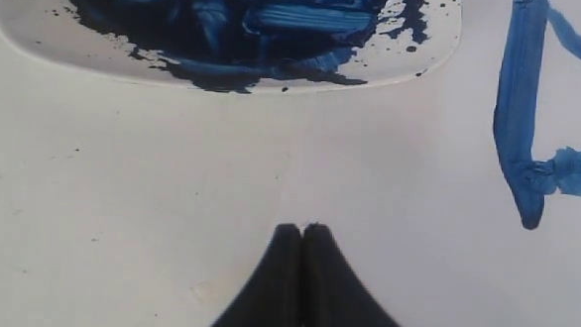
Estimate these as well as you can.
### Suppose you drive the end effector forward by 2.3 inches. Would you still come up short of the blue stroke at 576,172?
yes

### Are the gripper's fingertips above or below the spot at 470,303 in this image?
above

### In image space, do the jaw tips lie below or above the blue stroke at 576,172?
below

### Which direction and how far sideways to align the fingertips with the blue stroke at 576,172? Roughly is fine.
right 6 inches

